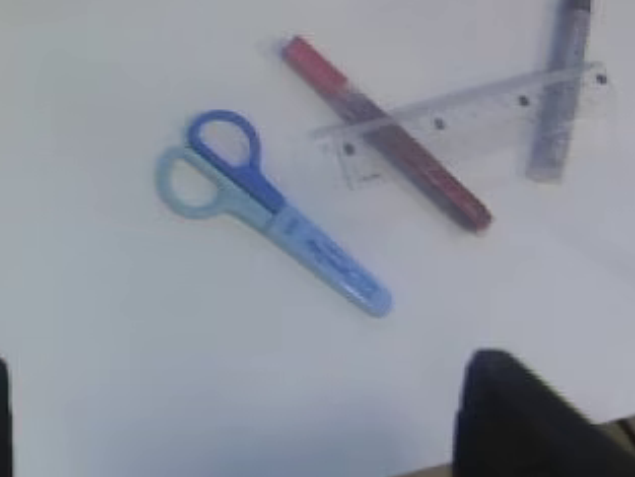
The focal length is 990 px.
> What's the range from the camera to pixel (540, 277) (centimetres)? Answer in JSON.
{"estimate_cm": 50}
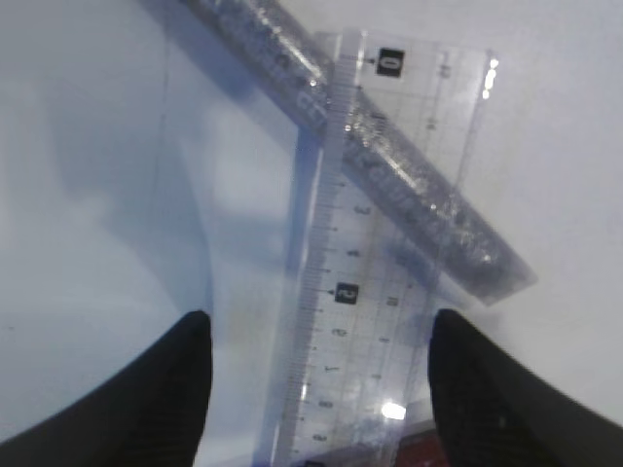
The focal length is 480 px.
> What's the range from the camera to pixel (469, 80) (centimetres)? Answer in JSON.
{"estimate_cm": 10}
